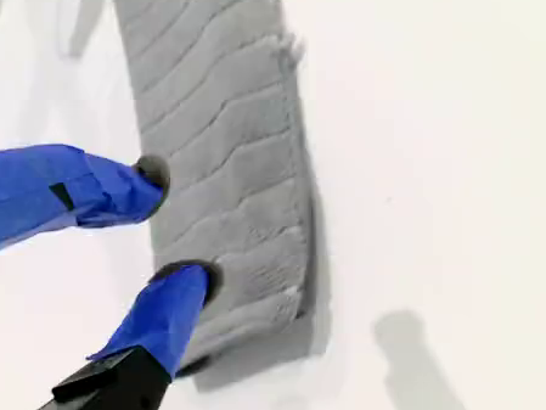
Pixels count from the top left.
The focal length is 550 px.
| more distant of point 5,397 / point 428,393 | Point 5,397 |
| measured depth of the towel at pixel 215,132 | 288 millimetres |
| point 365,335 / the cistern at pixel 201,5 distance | Not in this picture |
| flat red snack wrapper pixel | Not found |
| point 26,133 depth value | 501 millimetres |
